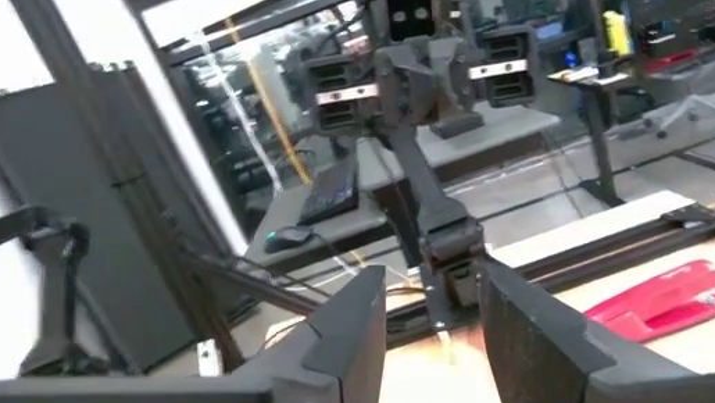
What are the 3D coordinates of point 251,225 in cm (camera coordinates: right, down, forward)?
(-85.6, 19.9, 377.7)

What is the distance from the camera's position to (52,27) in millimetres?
534

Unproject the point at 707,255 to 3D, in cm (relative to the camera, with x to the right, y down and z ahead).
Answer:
(46.7, 7.1, 55.8)

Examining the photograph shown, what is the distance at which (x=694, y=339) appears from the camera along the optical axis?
1.472 ft

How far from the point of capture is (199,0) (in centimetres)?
340.6

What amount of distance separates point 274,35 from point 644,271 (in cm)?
336.5

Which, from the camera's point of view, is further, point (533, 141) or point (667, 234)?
point (533, 141)

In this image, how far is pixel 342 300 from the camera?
83 millimetres

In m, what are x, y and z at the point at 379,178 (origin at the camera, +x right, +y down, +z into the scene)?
(0.053, -0.052, 1.019)

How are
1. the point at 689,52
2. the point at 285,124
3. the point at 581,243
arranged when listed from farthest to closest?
the point at 285,124 > the point at 689,52 > the point at 581,243

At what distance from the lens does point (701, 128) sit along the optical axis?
2963 millimetres

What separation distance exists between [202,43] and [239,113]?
57.1cm

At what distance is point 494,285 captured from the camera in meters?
0.090

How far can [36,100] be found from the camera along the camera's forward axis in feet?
8.999

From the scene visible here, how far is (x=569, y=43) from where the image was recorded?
3296mm

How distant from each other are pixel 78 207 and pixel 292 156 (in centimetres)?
151.3

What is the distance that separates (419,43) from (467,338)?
0.407 meters

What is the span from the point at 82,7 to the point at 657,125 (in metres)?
4.110

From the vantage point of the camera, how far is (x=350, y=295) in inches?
3.37

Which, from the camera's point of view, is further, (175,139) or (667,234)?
(175,139)

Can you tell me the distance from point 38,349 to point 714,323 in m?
0.858

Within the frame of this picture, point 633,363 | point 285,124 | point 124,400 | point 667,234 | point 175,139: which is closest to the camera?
point 124,400
